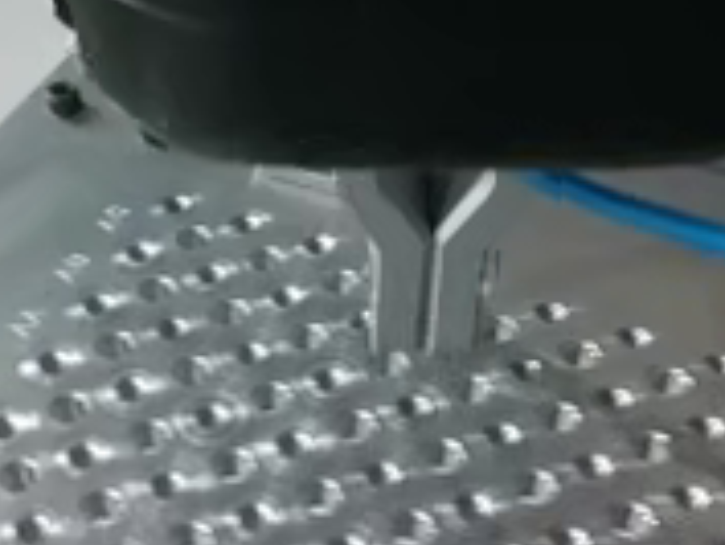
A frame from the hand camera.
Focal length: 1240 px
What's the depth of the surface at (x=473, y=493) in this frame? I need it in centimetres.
approx. 25.9 cm
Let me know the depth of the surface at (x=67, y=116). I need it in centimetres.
approx. 34.7 cm
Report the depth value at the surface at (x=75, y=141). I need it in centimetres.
approx. 33.9 cm
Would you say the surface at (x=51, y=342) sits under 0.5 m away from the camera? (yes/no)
yes
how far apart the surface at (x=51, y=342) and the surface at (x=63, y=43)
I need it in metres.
approx. 1.338 m
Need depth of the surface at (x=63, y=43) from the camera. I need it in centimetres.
approx. 155.2 cm
